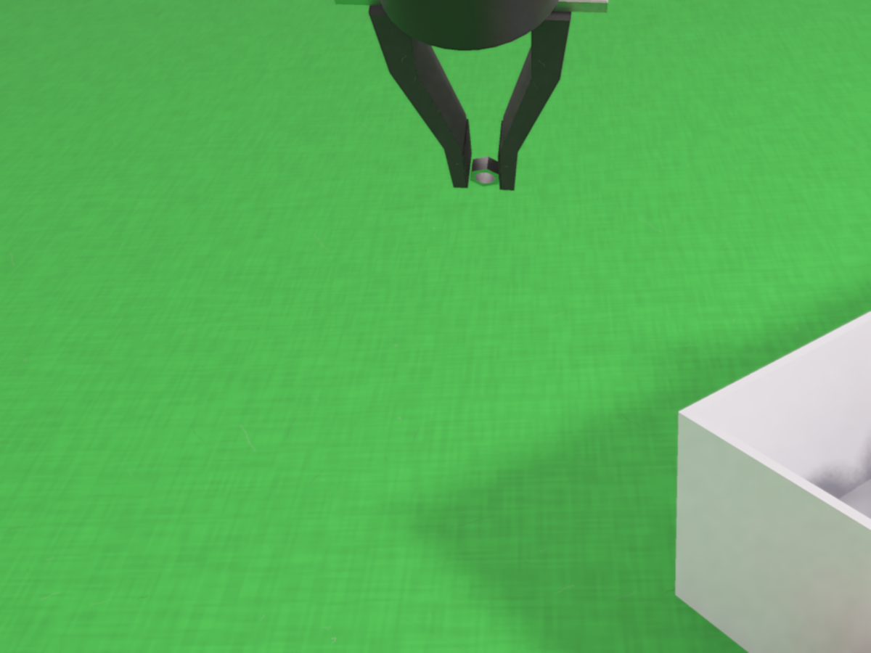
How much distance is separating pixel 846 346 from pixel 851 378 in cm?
2.5

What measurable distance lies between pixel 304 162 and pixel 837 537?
32.34 inches

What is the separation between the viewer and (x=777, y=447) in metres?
0.588

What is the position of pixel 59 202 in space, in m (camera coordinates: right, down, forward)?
(-0.390, -0.129, 1.157)

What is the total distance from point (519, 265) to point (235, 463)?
320 mm

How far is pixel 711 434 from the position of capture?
1.711 ft

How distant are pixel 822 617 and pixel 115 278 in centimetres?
69.3

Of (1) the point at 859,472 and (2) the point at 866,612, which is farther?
(1) the point at 859,472

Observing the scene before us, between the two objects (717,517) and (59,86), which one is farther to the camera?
(59,86)

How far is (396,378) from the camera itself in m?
0.807

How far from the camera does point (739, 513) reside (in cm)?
52.5

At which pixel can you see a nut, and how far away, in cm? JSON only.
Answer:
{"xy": [484, 171], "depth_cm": 48.8}

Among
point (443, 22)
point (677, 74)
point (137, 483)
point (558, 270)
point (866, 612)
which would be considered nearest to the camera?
point (443, 22)

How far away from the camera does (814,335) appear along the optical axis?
0.802 m

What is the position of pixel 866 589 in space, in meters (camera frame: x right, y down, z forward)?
(0.182, 0.111, 0.470)

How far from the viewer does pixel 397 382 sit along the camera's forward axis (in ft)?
2.633

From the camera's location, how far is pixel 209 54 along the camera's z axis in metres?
1.575

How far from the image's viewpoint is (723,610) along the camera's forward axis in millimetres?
565
